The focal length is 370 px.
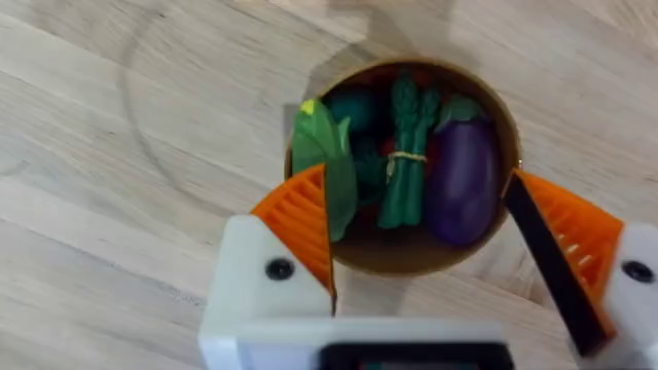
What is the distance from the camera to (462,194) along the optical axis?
233 millimetres

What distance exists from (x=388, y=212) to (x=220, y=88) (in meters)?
0.18

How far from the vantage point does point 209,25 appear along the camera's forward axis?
0.31 metres

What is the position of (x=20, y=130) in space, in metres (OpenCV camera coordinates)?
(-0.271, -0.052, 0.331)

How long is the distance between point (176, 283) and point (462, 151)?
0.932ft

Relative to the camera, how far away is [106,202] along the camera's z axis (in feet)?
1.13

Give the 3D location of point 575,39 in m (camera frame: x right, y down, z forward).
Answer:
(0.197, -0.118, 0.296)

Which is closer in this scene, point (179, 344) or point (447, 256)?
point (447, 256)

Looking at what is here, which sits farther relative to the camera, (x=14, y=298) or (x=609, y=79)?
(x=14, y=298)

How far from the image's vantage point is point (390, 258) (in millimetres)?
265

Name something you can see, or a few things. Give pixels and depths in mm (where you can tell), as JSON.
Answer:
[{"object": "slim dark green vegetable", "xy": [404, 154], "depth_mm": 244}, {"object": "orange-brown bucket", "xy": [339, 252]}, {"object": "leafy green toy", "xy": [321, 144], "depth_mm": 212}, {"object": "purple eggplant", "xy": [463, 181], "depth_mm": 232}]

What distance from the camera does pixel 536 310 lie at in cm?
35.2

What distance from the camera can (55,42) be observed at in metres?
0.32

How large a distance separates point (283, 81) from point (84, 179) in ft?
0.66

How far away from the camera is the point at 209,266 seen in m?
0.35

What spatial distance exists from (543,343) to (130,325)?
40.3 cm

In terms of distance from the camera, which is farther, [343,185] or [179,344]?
[179,344]

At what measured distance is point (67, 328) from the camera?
37.3 cm
